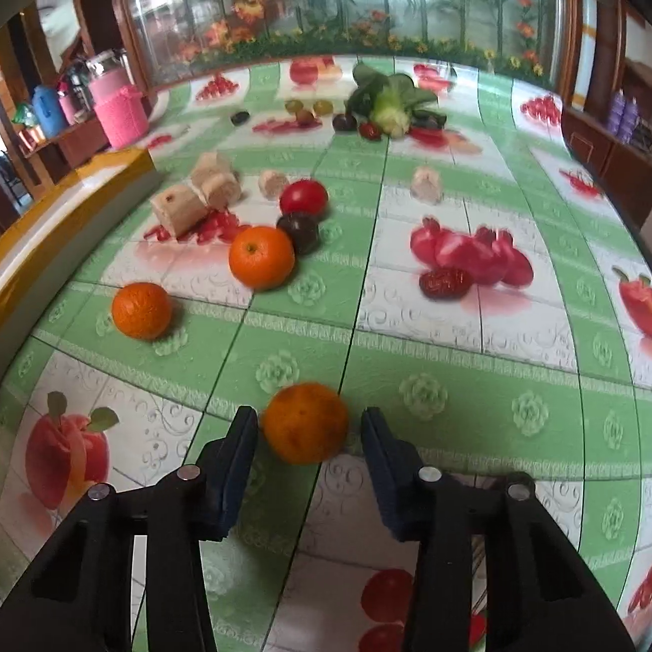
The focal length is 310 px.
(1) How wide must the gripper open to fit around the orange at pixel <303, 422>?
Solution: Around 0.031 m
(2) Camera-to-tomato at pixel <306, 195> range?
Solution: Around 0.177 m
